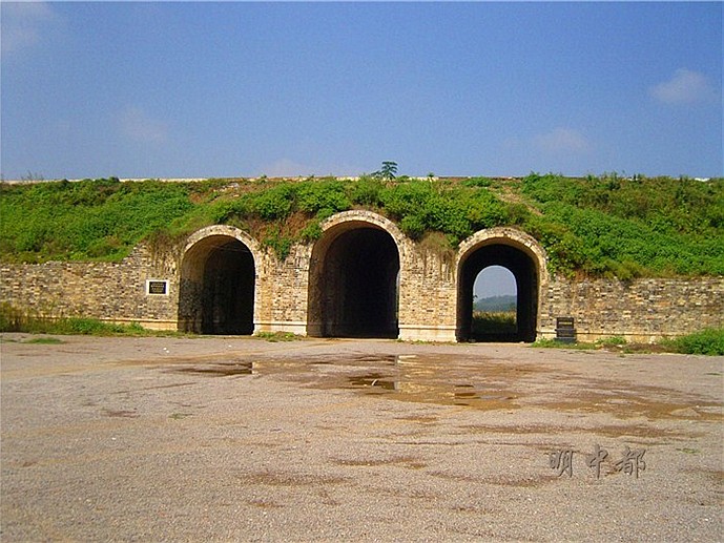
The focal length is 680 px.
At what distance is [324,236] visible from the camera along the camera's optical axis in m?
24.4

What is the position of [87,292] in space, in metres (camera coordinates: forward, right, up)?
(24.71, -9.98, -0.76)

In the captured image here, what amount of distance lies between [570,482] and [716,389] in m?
7.13

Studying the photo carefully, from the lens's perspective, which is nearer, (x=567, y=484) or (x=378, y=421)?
(x=567, y=484)

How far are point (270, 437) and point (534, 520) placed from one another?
3.08 m

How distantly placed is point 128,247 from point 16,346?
367 inches

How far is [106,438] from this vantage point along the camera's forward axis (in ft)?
20.9

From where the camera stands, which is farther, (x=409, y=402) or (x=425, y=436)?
(x=409, y=402)

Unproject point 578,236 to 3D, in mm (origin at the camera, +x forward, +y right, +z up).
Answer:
(22865, 7287, 1167)

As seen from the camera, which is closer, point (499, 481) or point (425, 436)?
point (499, 481)

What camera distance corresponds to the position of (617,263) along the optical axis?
22147mm

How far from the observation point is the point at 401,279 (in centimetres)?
2345

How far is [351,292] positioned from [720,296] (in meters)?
14.9

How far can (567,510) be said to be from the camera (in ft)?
15.0

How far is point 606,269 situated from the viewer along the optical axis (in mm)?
21975

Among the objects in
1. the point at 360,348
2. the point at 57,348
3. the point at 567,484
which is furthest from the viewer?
the point at 360,348

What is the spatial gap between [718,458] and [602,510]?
2.24 metres

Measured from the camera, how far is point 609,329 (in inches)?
853

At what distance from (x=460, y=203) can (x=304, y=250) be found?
576cm

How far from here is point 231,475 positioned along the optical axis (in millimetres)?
5249

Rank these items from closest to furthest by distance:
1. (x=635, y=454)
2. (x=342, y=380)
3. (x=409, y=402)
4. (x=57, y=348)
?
1. (x=635, y=454)
2. (x=409, y=402)
3. (x=342, y=380)
4. (x=57, y=348)

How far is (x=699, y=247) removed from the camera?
23.6 meters

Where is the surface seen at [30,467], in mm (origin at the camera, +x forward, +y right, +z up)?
(5256, -2563, -1522)
